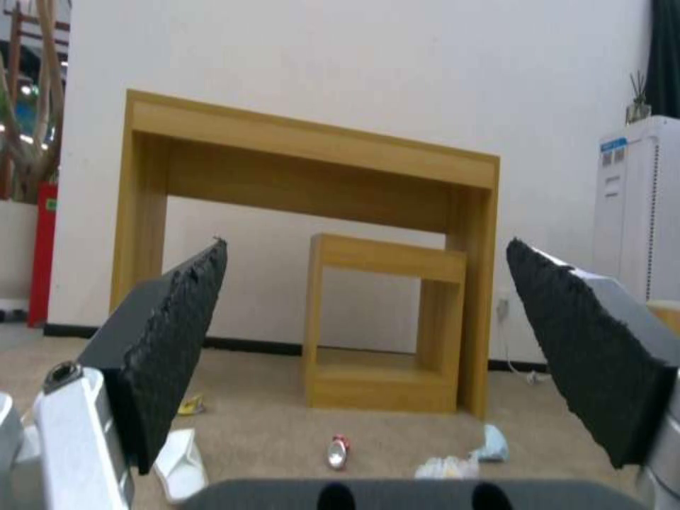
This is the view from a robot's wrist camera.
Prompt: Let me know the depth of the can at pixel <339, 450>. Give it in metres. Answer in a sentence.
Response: I'd estimate 0.88 m.

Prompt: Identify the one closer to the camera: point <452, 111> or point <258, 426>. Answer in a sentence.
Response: That would be point <258, 426>.

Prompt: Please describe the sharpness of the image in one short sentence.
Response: The image is somewhat soft and lacks fine detail.

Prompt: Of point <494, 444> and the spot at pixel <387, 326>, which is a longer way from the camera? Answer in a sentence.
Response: I think the spot at pixel <387, 326>.

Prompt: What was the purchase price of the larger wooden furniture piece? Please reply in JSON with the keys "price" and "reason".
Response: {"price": null, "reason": "The price cannot be determined from the photo."}

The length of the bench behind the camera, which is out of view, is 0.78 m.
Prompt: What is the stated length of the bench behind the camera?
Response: 0.78 m

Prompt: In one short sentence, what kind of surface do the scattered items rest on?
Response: They rest on a beige, carpet-like floor.

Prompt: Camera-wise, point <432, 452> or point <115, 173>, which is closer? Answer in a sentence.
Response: Point <432, 452> sits closer.

